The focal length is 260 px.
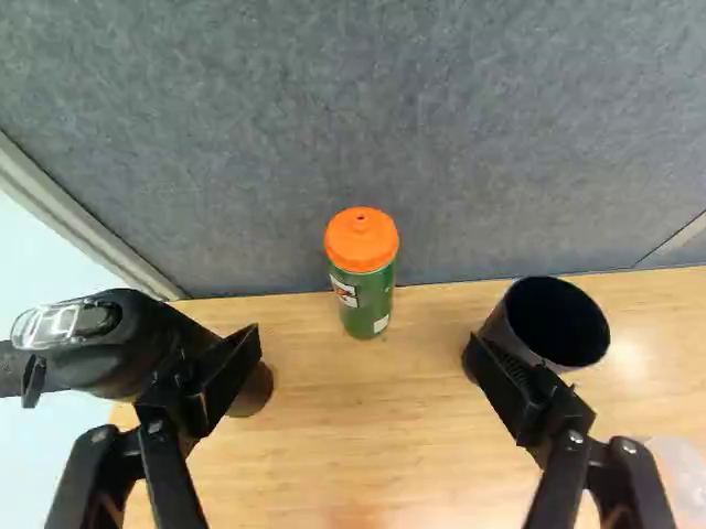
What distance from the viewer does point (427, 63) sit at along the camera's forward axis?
206 millimetres

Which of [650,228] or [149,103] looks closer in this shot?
[149,103]

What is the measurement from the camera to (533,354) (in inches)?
8.62

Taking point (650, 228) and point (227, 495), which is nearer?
point (227, 495)

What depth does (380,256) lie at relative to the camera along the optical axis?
0.24 meters

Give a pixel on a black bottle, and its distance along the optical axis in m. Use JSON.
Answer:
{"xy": [145, 343], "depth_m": 0.165}

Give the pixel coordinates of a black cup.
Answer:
[511,345]

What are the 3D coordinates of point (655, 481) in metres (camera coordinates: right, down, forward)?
(0.100, 0.070, 0.085)

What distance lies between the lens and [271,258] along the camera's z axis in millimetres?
397

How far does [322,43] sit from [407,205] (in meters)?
0.18

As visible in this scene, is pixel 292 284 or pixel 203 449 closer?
pixel 203 449

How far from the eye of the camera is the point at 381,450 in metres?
0.33

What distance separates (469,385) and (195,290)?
462mm

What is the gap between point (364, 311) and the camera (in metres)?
0.31

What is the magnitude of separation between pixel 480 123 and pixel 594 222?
26.7 cm

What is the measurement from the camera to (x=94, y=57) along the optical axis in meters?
0.18

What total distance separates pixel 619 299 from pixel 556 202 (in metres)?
0.23

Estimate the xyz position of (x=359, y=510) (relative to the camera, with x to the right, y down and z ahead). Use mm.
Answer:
(-4, 268, 296)

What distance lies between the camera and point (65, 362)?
0.486ft
